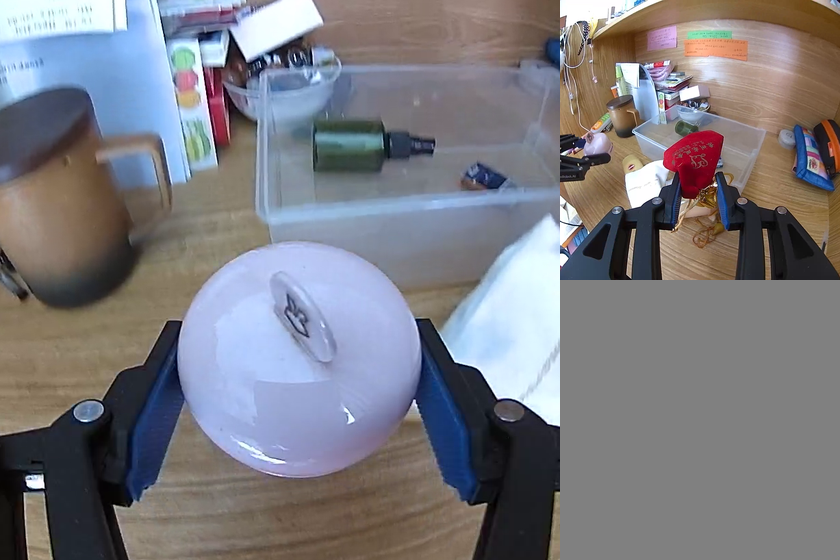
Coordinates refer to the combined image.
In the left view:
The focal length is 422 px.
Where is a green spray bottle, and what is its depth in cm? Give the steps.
Position in the image: (357, 145)
Endpoints: (373, 172), (373, 119)
Apparent span = 172 − 119 = 53 px
Actual span ≈ 3.9 cm
Depth = focal length × actual span / apparent span = 422 × 3.9 / 53 = 31.1 cm
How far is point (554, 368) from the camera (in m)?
0.145
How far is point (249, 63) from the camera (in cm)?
33.8
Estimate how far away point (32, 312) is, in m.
0.235
